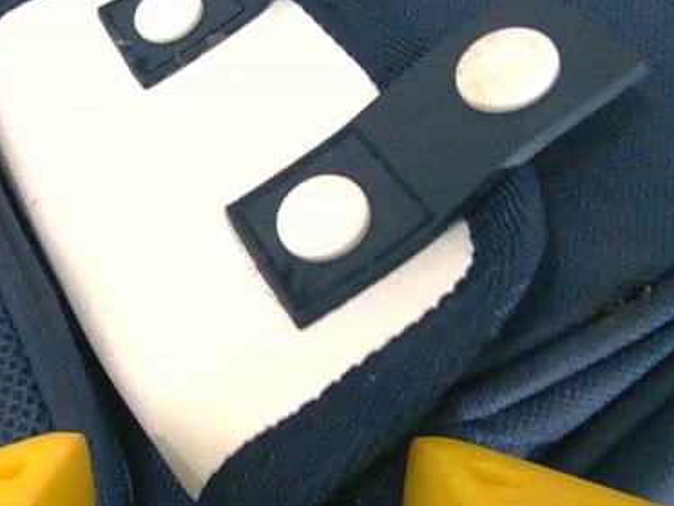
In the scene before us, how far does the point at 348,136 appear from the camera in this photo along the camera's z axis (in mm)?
117

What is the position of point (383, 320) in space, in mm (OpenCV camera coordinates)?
(7, 10, 108)

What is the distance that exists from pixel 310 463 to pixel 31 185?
0.074 meters

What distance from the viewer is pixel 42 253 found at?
0.126 meters

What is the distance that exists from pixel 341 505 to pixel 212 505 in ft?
0.062

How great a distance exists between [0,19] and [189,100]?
0.052 metres

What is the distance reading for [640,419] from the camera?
0.109m

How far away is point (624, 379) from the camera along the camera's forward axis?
0.357ft

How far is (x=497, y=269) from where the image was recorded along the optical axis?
106 mm

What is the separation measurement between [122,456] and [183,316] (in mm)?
25

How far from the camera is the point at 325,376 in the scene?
106 mm

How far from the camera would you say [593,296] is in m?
0.110

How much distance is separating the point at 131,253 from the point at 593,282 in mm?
74

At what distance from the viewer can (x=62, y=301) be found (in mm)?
121

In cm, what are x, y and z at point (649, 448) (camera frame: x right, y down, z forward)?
(4.5, 2.8, 10.8)

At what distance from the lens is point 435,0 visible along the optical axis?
137 mm

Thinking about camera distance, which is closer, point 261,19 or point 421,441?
point 421,441

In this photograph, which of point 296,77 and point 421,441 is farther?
point 296,77

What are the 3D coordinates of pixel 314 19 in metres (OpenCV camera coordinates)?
(-0.004, -0.044, 0.134)
